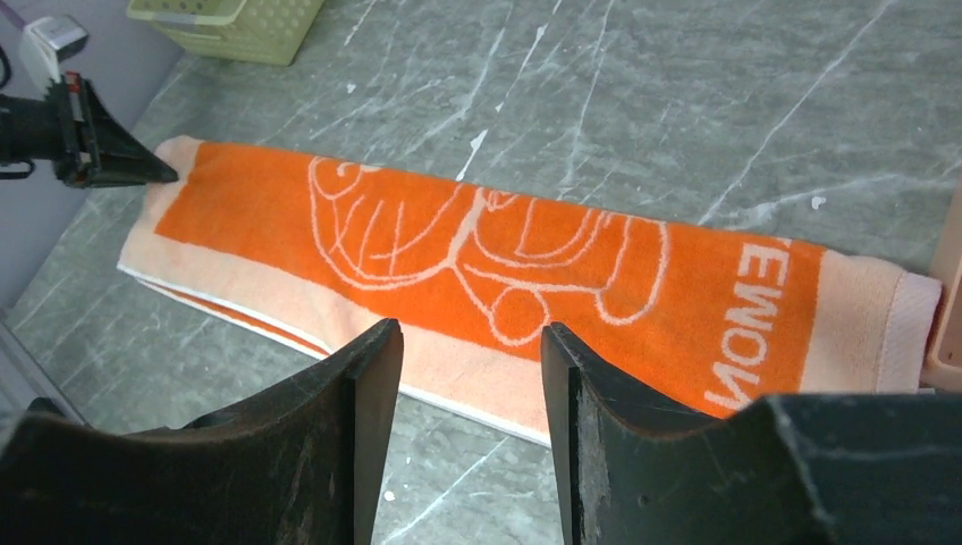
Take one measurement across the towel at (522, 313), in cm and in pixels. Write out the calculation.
Actual size ≈ 17.1 cm
Edge pixels: (502, 428), (543, 199)
Apparent size = √((543 - 502)² + (428 - 199)²) = 233 px
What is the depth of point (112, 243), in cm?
58.4
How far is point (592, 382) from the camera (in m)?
0.091
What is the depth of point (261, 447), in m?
0.060
